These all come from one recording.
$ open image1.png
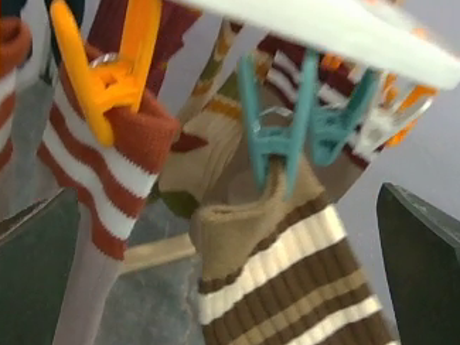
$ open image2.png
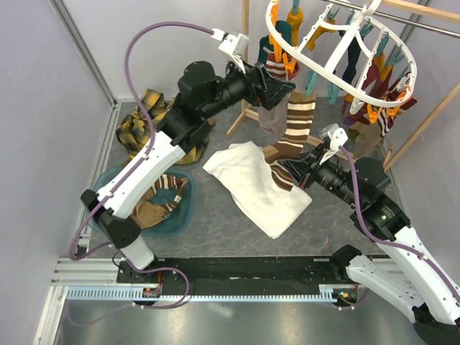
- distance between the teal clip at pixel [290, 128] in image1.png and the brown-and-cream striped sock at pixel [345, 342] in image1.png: 92 millimeters
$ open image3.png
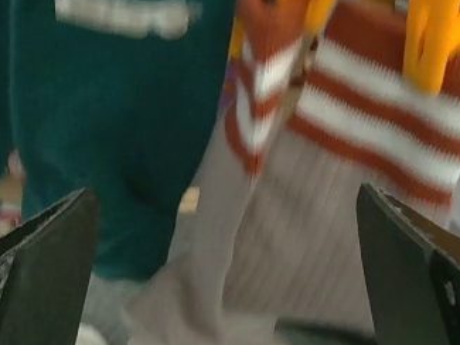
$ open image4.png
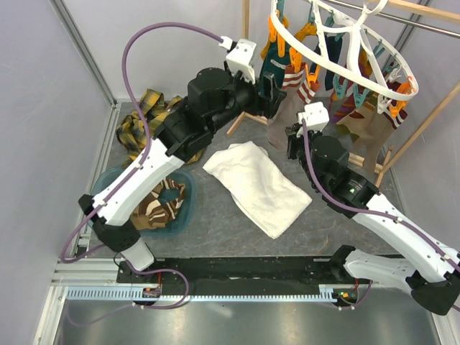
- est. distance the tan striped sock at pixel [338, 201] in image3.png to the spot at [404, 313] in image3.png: 108 millimeters
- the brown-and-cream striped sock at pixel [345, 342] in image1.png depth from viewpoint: 231 millimeters
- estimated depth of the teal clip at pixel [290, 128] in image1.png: 211 millimeters
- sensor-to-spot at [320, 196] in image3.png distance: 219 millimeters
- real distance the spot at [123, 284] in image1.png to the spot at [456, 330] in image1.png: 619 millimeters
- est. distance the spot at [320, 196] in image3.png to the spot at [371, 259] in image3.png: 85 millimeters
